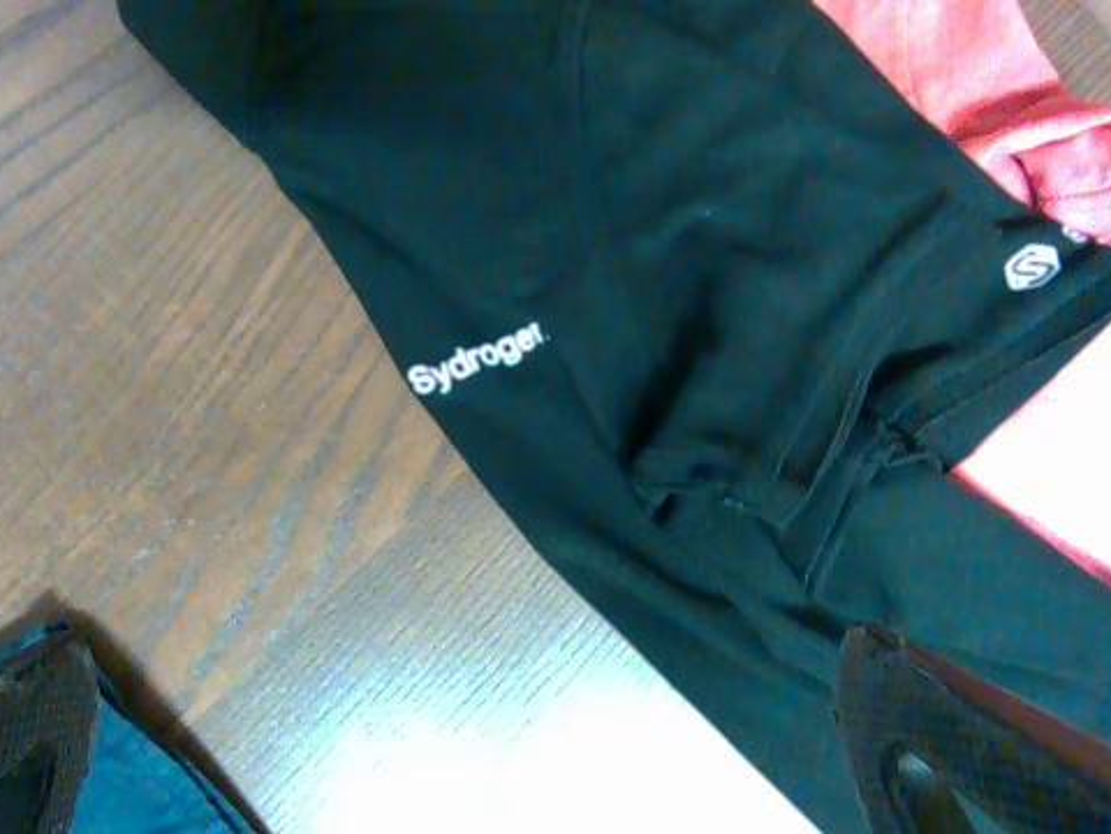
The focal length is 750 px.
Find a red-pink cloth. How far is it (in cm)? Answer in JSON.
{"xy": [1070, 151], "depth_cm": 28.8}
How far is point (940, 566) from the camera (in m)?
0.29
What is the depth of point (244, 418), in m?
0.31
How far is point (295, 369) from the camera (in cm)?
31.0
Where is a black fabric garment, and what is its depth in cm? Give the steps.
Pixel: (720, 302)
Edges: (526, 532), (927, 125)
Size in the image = √((927 - 526)² + (532 - 125)²) = 571 px
Real size ≈ 22.2 cm
Distance = focal length · real size / size in the image = 750 · 22.2 / 571 = 29.2 cm
